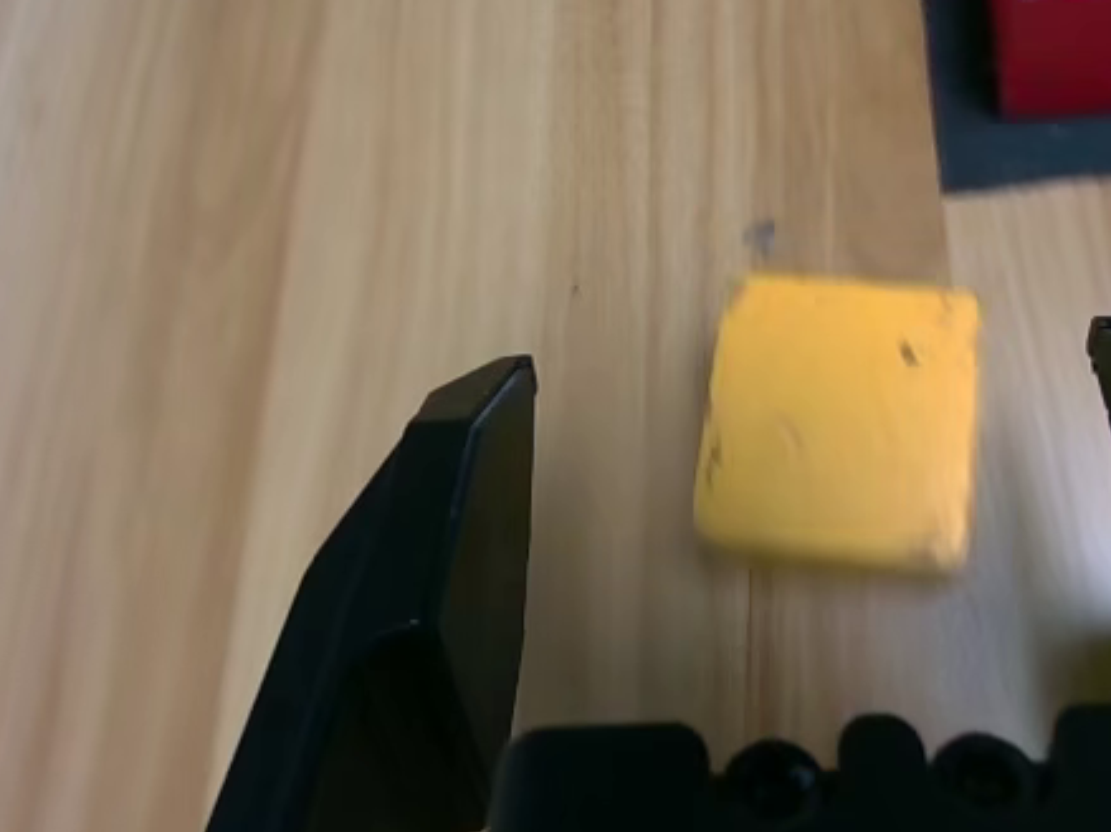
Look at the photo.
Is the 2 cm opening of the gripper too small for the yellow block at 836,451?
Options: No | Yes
Yes
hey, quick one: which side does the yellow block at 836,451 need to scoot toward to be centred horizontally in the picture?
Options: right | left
left
